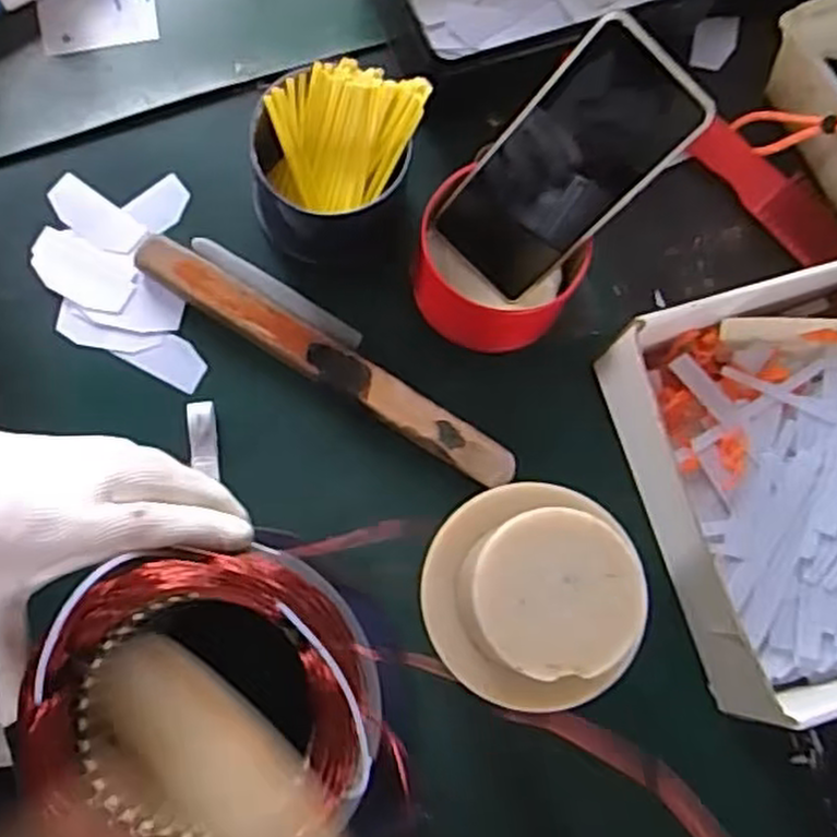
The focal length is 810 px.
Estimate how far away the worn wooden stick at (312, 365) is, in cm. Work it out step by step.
Edge pixels: (140, 246), (514, 479)
Physical size ≈ 28.5 cm
Size in pixels = sqrt((514 - 140)^2 + (479 - 246)^2) = 441 px
Distance from the camera = focal length * physical size / size in pixels = 810 * 28.5 / 441 = 52.3 cm
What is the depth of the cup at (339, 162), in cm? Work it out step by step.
Edge pixels: (341, 58), (341, 264)
Physical size ≈ 13.1 cm
Size in pixels = 264 - 58 = 206 px
Distance from the camera = focal length * physical size / size in pixels = 810 * 13.1 / 206 = 51.5 cm
